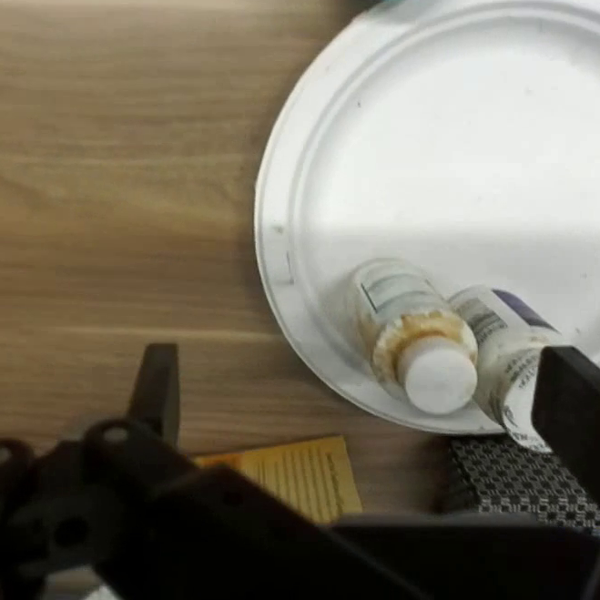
**To grasp the white cap near (434, 366), what opening width is needed? A rough figure will do.**
27 millimetres.

**Which object, the plate near (511, 141) or the white cap near (434, 366), has more distance to the camera?**
The plate.

